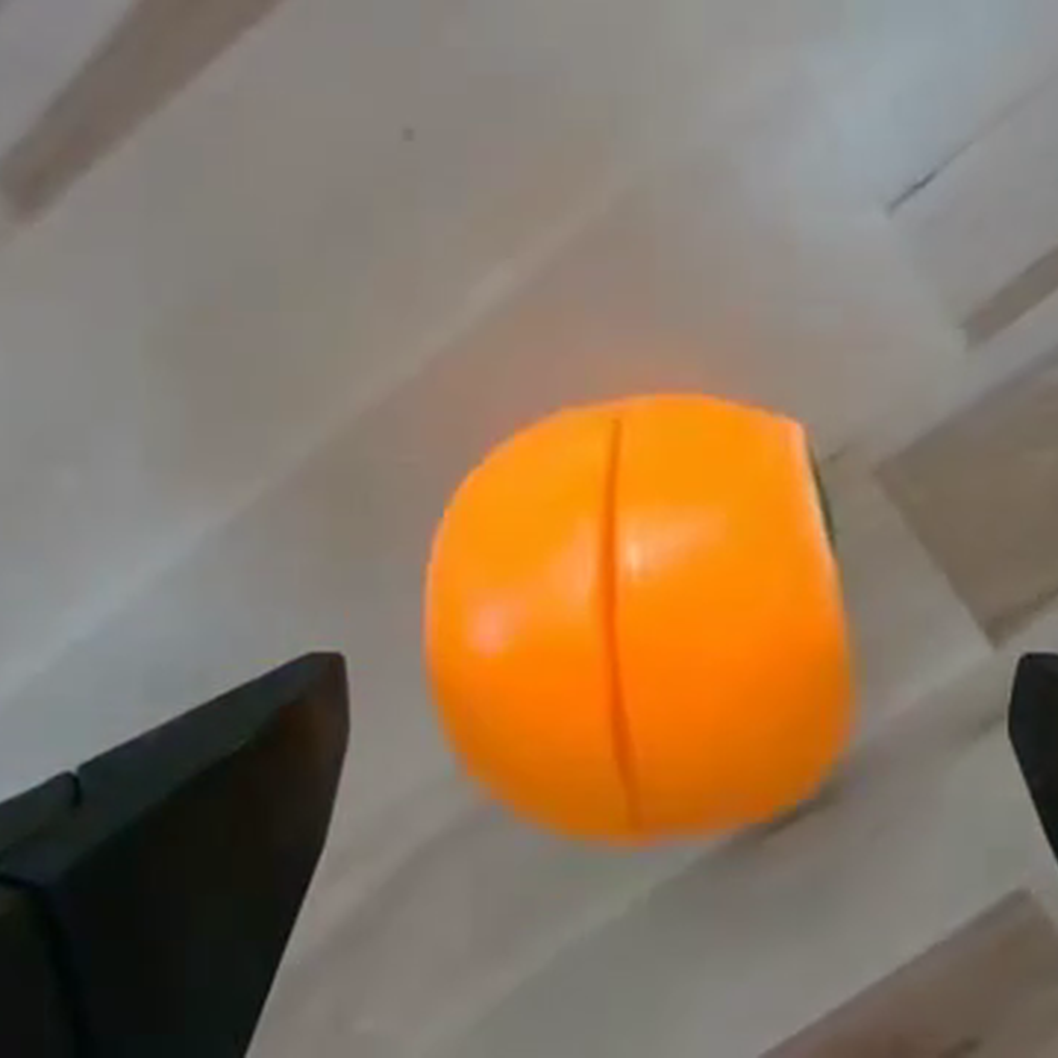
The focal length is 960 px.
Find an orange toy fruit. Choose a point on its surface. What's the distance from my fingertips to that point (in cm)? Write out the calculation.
Where the fingertips would meet: pixel (704, 704), depth ≈ 11.0 cm
Orange toy fruit: pixel (639, 615), depth ≈ 9.7 cm
Forward = object depth - fingertip depth = 9.7 - 11.0 = -1.3 cm
Right of the fingertips ≈ -0.8 cm
Down from the fingertips ≈ -1.1 cm
Total distance = sqrt(forward^2 + right^2 + down^2) = sqrt((-1.3)^2 + (-0.8)^2 + (-1.1)^2) = 1.9 cm
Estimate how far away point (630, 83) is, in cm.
12.0
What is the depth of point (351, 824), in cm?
15.2
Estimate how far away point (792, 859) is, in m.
0.162
